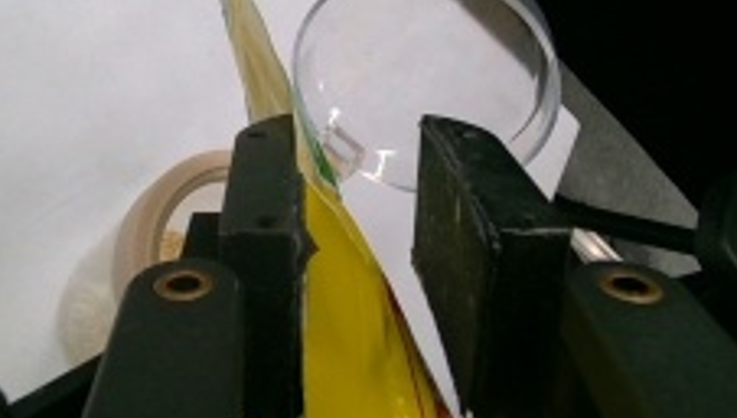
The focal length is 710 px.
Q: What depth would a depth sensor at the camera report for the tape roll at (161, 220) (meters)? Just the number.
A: 0.208
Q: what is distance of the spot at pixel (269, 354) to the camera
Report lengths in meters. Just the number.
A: 0.081
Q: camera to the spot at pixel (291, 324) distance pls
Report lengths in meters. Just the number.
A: 0.081
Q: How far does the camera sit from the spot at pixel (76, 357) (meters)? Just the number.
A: 0.266
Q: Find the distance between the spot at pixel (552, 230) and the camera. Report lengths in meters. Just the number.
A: 0.080
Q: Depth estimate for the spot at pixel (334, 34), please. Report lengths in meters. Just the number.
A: 0.208
